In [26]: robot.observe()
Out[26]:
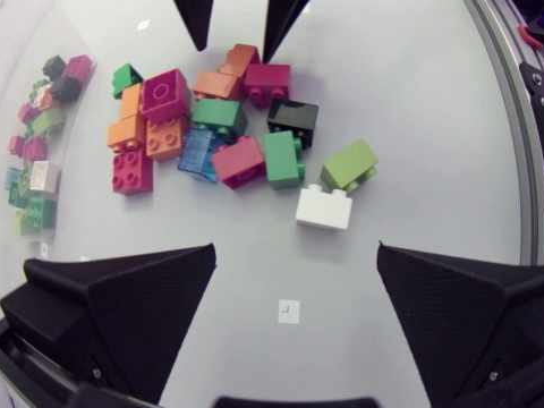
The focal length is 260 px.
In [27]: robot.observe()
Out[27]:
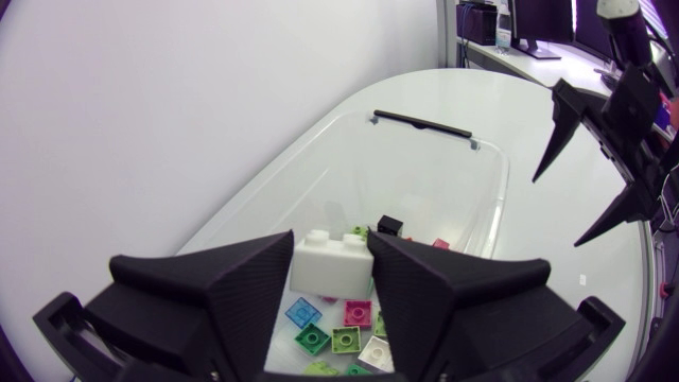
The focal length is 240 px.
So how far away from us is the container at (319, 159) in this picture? 9.8 in
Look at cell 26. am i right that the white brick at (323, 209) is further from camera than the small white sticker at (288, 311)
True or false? false
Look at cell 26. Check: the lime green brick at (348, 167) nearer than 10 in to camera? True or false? true
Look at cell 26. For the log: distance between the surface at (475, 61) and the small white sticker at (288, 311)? 12.2 in
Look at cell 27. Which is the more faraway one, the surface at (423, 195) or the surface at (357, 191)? the surface at (357, 191)
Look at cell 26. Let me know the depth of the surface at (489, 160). 6.6 in
